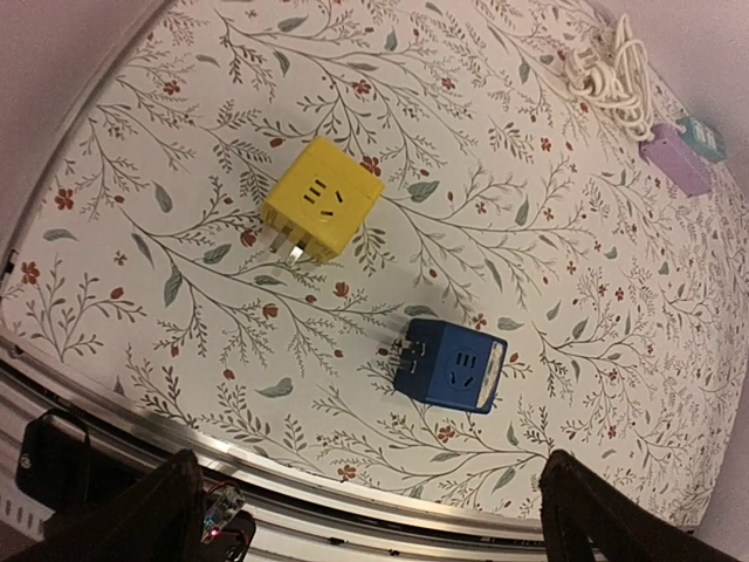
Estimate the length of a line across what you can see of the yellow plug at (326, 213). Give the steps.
Real size ~ 5.8 cm
Edges: (279, 181), (354, 233)
Apparent size = sqrt((354 - 279)**2 + (233 - 181)**2) = 91 px
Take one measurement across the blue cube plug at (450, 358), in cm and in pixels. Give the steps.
Real size ~ 5.7 cm
Edges: (439, 405), (459, 326)
Apparent size = sqrt((459 - 439)**2 + (405 - 326)**2) = 81 px
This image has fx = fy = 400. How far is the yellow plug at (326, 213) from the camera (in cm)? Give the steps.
Depth = focal length * real size / apparent size = 400 * 5.8 / 91 = 25.5 cm
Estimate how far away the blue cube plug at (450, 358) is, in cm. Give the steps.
Depth = focal length * real size / apparent size = 400 * 5.7 / 81 = 28.1 cm
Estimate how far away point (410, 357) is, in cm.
30.3
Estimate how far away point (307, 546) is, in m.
0.28
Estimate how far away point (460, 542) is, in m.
0.33
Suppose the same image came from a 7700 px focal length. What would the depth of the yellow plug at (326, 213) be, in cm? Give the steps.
Depth = focal length * real size / apparent size = 7700 * 5.8 / 91 = 490.8 cm
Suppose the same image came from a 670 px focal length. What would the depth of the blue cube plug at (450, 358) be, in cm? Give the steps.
Depth = focal length * real size / apparent size = 670 * 5.7 / 81 = 47.1 cm
